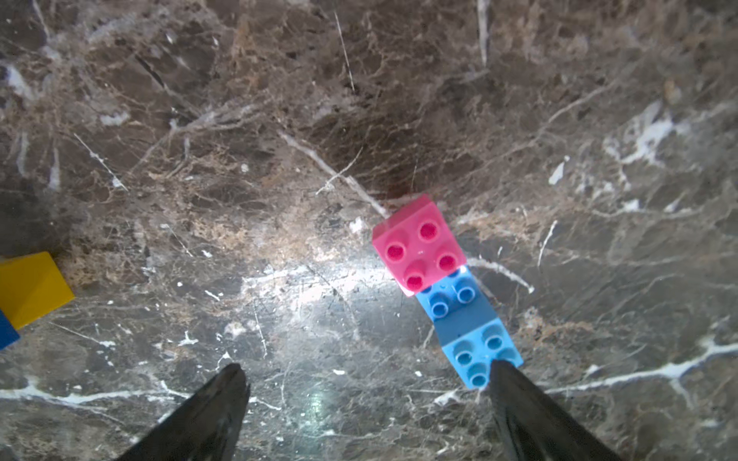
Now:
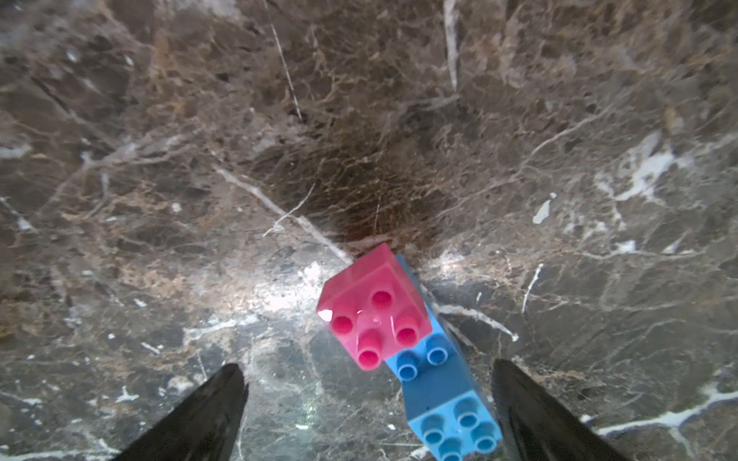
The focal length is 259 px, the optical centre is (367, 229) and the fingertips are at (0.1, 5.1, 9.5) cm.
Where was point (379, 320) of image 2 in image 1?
[423, 252]
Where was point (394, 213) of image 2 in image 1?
[429, 173]
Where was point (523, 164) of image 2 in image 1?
[541, 130]
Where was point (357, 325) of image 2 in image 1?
[406, 254]
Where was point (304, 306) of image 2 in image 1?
[347, 257]
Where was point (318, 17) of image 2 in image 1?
[373, 4]
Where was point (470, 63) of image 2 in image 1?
[498, 43]
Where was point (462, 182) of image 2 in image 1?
[488, 146]
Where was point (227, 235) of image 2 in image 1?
[286, 193]
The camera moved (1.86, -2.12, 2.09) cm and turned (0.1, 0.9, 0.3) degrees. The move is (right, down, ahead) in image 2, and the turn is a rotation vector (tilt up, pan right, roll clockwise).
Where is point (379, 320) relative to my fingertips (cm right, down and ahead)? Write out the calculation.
In image 1: (423, 252)
Lens distortion: small
Corrected for the turn = (423, 252) rotated by (-0.1, -0.9, -0.3) degrees = (419, 252)
Shift in y = 252 - 320 = -68 px
Pixels from centre = 252 - 229 = 23 px
Depth = (focal length · move down - pixels from centre · move ahead) / shift = (259 · (-2.12) - 23 · 2.09) / (-68) = (-549.08 - 48.07) / (-68) = -597.15 / (-68) = 8.8 cm
Right of the camera ≈ 0.4 cm
Down from the camera ≈ 2.9 cm
Offset = (right, down, depth) - fingertips = (0.4, 2.9, 8.8) - (0.1, 5.1, 9.5) = (0.3, -2.2, -0.7) cm
Between the fingers? no
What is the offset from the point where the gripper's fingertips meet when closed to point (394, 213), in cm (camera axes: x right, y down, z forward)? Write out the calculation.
In image 1: (429, 173)
Lens distortion: small, but non-square pixels can throw off triangulation
Depth ≈ 12.1 cm
Right of the camera = (x - centre x) · depth / focal length = (394 - 367) · 12.1 / 259 = 1.3 cm
Down from the camera = (y - centre y) · depth / focal length = (213 - 229) · 12.1 / 259 = -0.7 cm
Offset = (right, down, depth) - fingertips = (1.3, -0.7, 12.1) - (0.1, 5.1, 9.5) = (1.2, -5.8, 2.6) cm
Between the fingers? no
